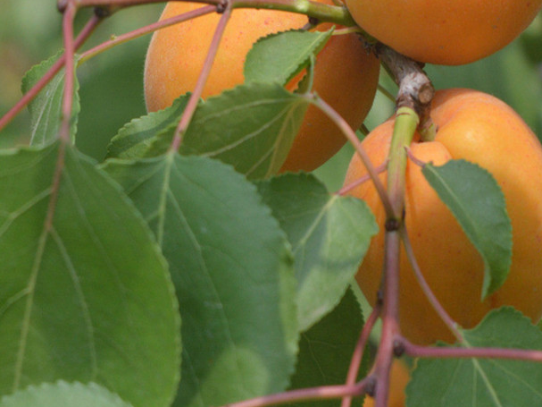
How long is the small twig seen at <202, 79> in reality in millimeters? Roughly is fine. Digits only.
25
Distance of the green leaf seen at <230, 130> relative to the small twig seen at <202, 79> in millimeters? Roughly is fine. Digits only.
9
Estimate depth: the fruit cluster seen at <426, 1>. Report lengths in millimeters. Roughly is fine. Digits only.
234
